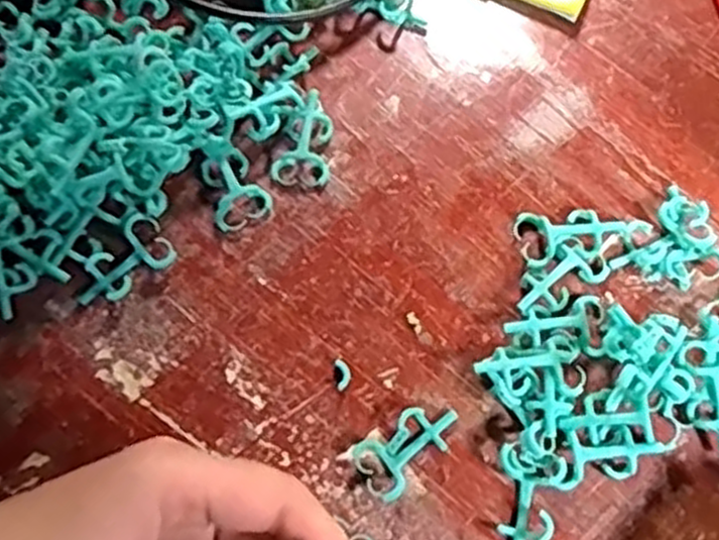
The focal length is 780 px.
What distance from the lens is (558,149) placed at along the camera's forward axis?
1.053 feet

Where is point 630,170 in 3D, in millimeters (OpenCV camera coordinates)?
(113, -42, 316)

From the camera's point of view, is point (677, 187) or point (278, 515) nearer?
point (278, 515)

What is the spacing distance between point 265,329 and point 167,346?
3.8 cm

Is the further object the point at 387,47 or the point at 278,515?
the point at 387,47

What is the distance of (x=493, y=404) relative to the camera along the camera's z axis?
29.2 cm

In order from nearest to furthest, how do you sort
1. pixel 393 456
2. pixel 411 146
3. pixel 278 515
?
pixel 278 515 < pixel 393 456 < pixel 411 146

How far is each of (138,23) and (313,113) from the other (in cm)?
8.0

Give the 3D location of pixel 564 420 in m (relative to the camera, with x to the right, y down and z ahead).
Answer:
(0.074, 0.054, 0.281)

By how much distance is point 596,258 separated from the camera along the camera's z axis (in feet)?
1.00

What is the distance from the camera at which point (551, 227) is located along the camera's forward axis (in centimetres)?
30.1

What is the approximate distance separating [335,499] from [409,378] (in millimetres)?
51

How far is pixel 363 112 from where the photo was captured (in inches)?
13.04

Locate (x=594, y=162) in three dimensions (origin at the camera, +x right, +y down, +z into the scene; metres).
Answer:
(0.099, -0.045, 0.318)

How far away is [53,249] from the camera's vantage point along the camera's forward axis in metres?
0.31

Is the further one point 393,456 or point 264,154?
point 264,154

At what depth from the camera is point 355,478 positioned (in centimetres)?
28.8

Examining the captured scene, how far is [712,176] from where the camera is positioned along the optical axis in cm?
31.2

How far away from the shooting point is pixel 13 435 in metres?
0.30

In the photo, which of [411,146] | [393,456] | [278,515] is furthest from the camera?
[411,146]

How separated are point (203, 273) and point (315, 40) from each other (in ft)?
0.37

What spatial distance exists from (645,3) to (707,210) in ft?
0.34

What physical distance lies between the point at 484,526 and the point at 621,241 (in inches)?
4.77
